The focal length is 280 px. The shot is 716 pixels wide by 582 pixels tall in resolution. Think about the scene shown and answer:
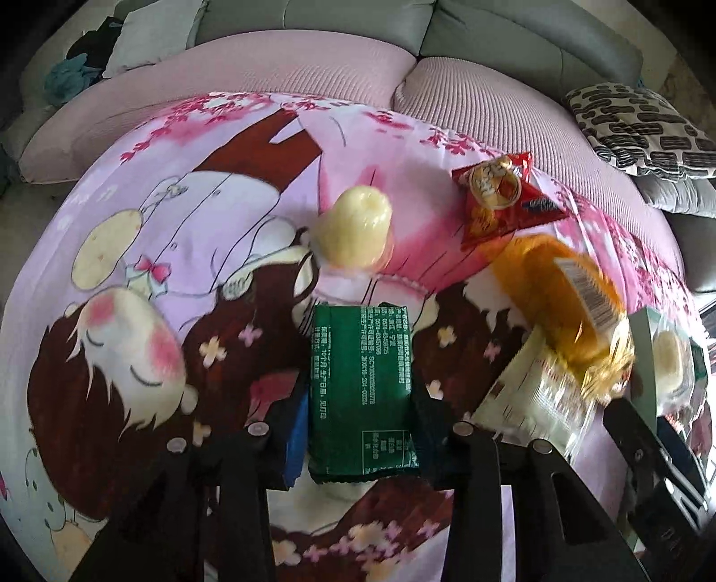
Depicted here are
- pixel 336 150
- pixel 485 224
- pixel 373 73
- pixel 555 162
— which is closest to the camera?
pixel 485 224

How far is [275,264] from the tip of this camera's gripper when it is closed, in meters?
0.072

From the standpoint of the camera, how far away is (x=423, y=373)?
12.8cm

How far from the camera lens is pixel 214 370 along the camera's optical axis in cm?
11.6

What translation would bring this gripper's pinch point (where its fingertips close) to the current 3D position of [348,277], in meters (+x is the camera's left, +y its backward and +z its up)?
(0.004, -0.014, 0.051)

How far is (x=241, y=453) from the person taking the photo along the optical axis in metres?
0.065

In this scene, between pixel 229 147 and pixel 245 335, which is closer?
pixel 245 335

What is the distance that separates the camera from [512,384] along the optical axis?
0.120 metres

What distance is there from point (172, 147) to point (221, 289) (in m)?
0.164

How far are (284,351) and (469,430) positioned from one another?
0.088 metres

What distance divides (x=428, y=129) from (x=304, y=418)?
0.269m

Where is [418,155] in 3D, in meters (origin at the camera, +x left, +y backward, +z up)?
(-0.050, -0.196, 0.125)

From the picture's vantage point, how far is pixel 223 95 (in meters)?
0.222

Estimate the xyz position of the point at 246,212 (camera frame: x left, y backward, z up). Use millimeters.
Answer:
(64, -144, 55)

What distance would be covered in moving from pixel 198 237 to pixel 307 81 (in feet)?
1.012

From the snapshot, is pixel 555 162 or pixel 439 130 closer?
pixel 439 130

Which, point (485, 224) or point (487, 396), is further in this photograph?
point (485, 224)

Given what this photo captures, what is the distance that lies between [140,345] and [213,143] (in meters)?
0.165

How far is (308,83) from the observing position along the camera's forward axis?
278mm

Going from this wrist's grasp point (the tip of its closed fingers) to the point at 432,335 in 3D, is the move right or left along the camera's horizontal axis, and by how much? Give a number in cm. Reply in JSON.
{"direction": "right", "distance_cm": 3.9}

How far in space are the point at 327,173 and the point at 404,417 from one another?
0.152m

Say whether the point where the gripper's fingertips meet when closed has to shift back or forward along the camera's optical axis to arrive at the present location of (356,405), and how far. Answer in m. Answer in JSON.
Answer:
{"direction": "back", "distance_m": 0.033}

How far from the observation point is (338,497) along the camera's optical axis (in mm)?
101

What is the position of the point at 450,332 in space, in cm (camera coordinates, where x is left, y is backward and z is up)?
(-4.9, -13.8, -1.3)

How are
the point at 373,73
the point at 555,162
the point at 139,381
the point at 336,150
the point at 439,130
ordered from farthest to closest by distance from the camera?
the point at 373,73
the point at 555,162
the point at 439,130
the point at 336,150
the point at 139,381

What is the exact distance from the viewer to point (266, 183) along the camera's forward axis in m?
0.155

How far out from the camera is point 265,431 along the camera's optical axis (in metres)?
0.075
